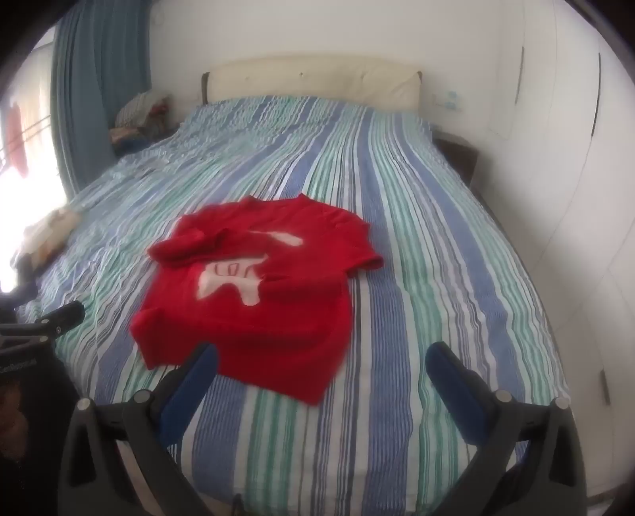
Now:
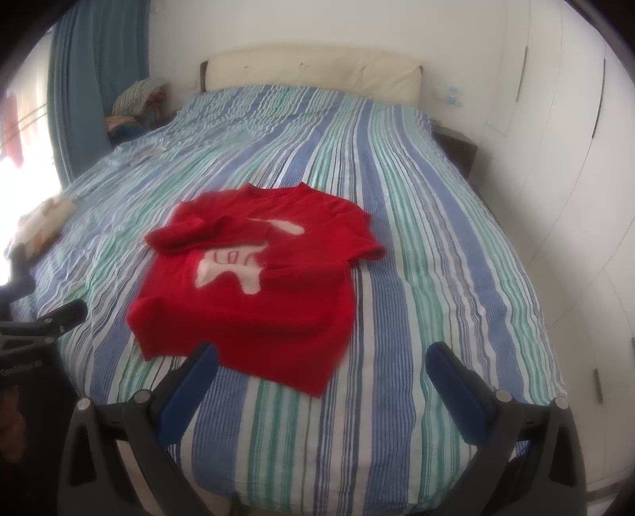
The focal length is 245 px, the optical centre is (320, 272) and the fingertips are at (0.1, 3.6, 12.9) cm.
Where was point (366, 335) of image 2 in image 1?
[363, 345]
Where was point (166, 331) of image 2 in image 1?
[168, 342]
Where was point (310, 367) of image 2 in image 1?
[307, 377]
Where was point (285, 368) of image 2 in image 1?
[283, 378]
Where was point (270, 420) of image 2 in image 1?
[268, 429]
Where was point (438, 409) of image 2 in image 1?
[436, 417]
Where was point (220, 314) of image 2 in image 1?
[220, 326]
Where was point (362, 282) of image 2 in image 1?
[361, 291]
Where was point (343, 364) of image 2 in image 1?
[340, 374]
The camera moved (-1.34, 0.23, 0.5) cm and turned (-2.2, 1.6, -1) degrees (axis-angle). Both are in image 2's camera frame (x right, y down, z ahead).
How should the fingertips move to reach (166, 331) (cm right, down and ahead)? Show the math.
Match in image 1: (168, 342)
Lens distortion: too large to triangulate
Depth ~ 27.9 cm
Right of the camera ~ -21.1 cm
Down from the camera ~ 8.1 cm
From the fingertips = (right, down, depth) - fingertips = (-21.1, 8.1, 27.9) - (0.1, 3.6, 12.9) = (-21.2, 4.5, 15.0) cm
Would closing now pinch that exact spot? no
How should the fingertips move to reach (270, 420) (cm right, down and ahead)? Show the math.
Match in image 1: (268, 429)
Lens distortion: too large to triangulate
Depth ~ 23.4 cm
Right of the camera ~ -5.7 cm
Down from the camera ~ 16.7 cm
From the fingertips = (right, down, depth) - fingertips = (-5.7, 16.7, 23.4) - (0.1, 3.6, 12.9) = (-5.8, 13.1, 10.5) cm
Would closing now pinch that exact spot? no
